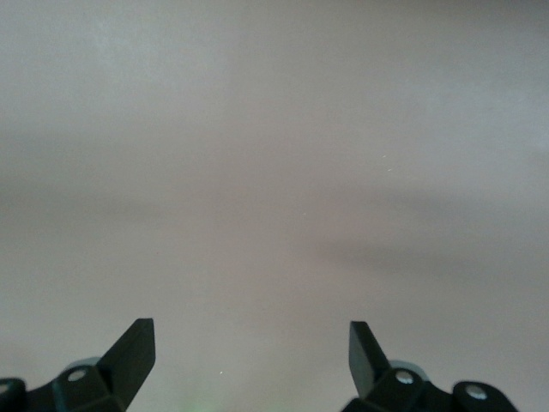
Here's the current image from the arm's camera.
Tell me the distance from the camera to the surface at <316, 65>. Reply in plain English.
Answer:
The distance between the camera and the surface at <316, 65> comes out to 471 mm.
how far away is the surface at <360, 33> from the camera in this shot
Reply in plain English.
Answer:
Seen from the camera, the surface at <360, 33> lies at a depth of 458 mm.
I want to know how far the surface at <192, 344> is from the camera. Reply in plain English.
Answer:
The surface at <192, 344> has a depth from the camera of 610 mm.
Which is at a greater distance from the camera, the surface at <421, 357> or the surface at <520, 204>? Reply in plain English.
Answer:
Of the surface at <421, 357> and the surface at <520, 204>, the one sitting further away is the surface at <421, 357>.
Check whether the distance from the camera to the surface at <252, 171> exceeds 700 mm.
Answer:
No
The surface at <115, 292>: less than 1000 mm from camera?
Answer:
Yes
